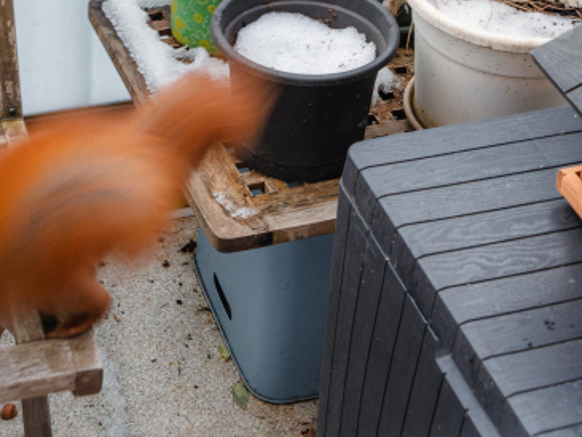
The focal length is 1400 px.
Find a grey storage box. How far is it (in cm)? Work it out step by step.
Pixel: (271, 311)
Endpoints: (255, 249), (294, 401)
Size in pixels = √((294 − 255)² + (401 − 249)²) = 157 px
Real size ≈ 19.3 cm
Distance from the camera = focal length × real size ÷ size in pixels = 1400 × 19.3 ÷ 157 = 172.1 cm
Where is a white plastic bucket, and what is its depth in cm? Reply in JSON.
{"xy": [479, 53], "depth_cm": 136.6}
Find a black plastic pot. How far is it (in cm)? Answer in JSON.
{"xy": [308, 98], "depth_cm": 134.5}
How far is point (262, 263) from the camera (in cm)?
166.2
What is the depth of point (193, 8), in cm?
156.6
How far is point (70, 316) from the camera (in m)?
1.366
